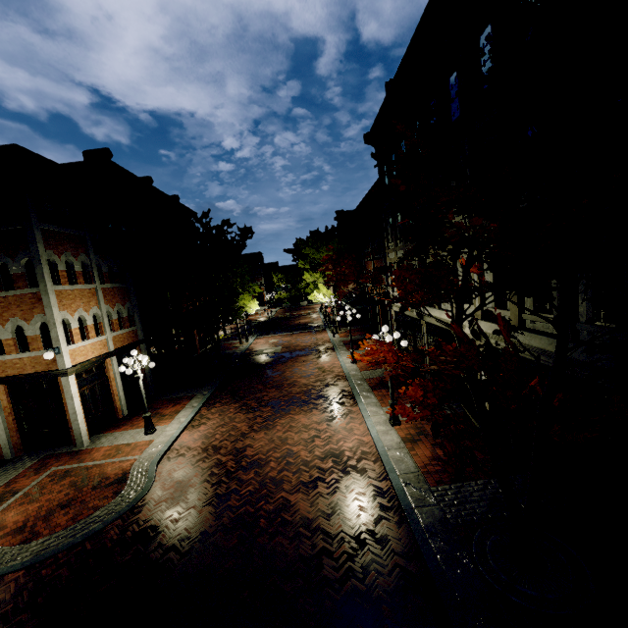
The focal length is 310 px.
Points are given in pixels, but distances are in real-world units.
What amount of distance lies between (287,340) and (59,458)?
2035cm

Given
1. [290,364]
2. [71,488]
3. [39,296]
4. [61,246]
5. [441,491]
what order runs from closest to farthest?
[441,491] → [71,488] → [39,296] → [61,246] → [290,364]

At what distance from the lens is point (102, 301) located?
610 inches

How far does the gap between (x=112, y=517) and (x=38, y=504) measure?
9.69ft

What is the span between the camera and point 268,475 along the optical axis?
9.76 meters

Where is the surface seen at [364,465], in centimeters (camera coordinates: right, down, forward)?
(155, 464, 962)

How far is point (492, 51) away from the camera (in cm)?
329

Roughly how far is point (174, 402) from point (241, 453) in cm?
770

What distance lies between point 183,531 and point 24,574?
3503 mm

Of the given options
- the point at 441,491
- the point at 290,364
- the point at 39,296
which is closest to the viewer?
the point at 441,491

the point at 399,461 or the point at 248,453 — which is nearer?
the point at 399,461

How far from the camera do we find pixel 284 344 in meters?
29.0

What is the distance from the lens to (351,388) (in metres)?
15.7

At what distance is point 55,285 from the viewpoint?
1306 centimetres

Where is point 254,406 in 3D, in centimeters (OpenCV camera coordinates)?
(-290, 453, 1534)

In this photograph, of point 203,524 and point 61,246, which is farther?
point 61,246

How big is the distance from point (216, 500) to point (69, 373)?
8.55 metres

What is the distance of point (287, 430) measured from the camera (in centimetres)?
1251

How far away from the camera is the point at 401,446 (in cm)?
1009

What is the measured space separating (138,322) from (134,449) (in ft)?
28.0

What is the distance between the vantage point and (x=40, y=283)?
12203 millimetres

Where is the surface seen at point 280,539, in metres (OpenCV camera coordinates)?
(-0.79, 5.23, 7.30)

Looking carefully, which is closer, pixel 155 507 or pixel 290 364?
pixel 155 507
